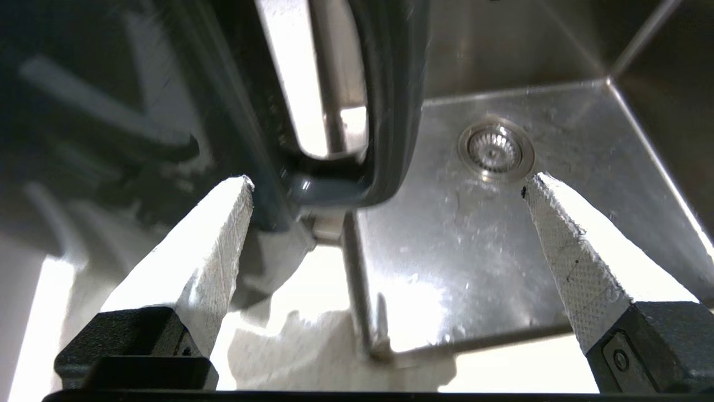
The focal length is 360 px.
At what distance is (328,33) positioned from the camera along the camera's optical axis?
430 mm

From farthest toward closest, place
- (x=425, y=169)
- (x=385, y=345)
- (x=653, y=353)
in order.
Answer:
(x=425, y=169) > (x=385, y=345) > (x=653, y=353)

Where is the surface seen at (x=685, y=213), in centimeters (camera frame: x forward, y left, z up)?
(49.8, -45.2, -0.6)

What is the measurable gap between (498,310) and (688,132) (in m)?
0.353

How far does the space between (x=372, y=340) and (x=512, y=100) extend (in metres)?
0.428

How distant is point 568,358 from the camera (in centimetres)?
42.2

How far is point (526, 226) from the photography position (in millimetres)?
496

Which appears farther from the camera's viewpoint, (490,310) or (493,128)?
(493,128)

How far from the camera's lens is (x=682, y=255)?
475mm

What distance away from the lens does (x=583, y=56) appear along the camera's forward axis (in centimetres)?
53.1

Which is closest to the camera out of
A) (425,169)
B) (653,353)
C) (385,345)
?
(653,353)

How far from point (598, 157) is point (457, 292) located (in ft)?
1.008

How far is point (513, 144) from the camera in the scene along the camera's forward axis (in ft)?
1.798

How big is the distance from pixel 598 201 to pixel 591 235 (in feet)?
1.645

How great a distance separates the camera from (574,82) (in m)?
0.579

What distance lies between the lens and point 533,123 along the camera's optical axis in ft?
1.842

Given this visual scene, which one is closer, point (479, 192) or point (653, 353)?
point (653, 353)

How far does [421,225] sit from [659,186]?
0.350 m

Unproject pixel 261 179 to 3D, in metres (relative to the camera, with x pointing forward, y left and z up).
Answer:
(0.158, 0.042, 0.013)

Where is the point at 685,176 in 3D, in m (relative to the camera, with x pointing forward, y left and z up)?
(0.494, -0.449, 0.045)

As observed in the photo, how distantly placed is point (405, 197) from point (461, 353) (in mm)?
211

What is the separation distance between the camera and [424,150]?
0.542 m

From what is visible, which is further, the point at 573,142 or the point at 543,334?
the point at 573,142
